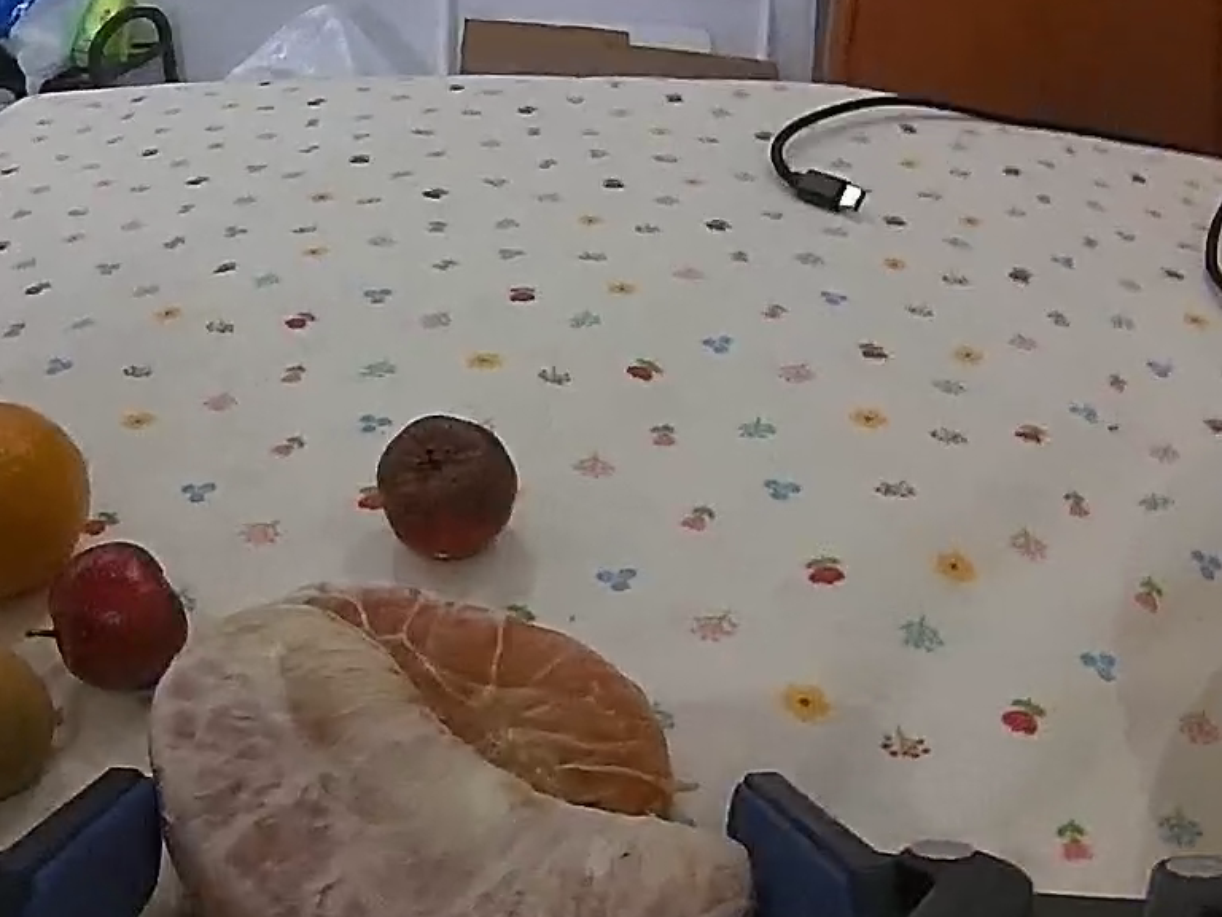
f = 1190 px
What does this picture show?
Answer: It shows a gripper's view of a partly peeled citrus and several smaller fruits on a table with a white patterned cloth, with a black cable lying towards the back.
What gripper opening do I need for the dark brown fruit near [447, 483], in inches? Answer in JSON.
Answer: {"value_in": 1.0}
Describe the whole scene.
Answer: A table covered with a white cloth printed with small colourful flowers and fruits holds several pieces of fruit, including a large, partly peeled citrus near the gripper's dark jaws. To the left are a small red fruit, an orange one and a yellowish-green one, with a dark reddish-brown round fruit a little further back. A black cable with a metal-tipped plug lies at the far right of the table, and a plastic bag and cardboard can be seen behind it.
